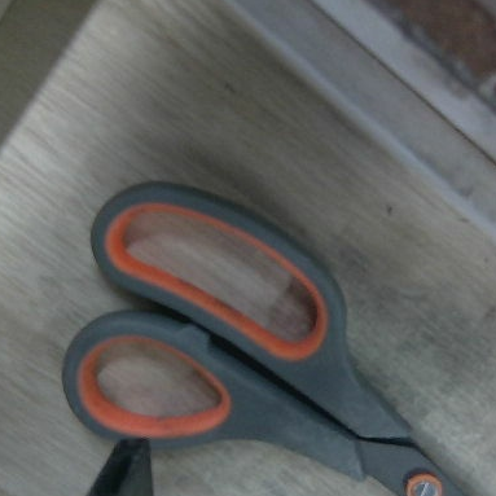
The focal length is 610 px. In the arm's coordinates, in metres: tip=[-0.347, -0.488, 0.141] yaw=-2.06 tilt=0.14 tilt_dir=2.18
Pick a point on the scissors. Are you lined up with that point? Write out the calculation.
Scissors: pixel (308, 412)
Where the gripper would land: (330, 417)
Error right in the image ≈ -0.006 m
Error up in the image ≈ 0.001 m
Image right, in the arm's axes = (cos(yaw), sin(yaw)) = (cos(-2.06), sin(-2.06)) = (-0.470, -0.883)
Image up, in the arm's axes = (-sin(yaw), cos(yaw)) = (0.883, -0.470)
Move = error right × image right + error up × image up = -0.006 × (-0.470, -0.883) + 0.001 × (0.883, -0.470) = (0.004, 0.005) m
Target = tip + move = (-0.347, -0.488) + (0.004, 0.005) = (-0.343, -0.483) m
Distance to move = √(0.004² + 0.005²) = 0.006 m
Lined up (within 0.02 m)? 0.006 < 0.02, so yes
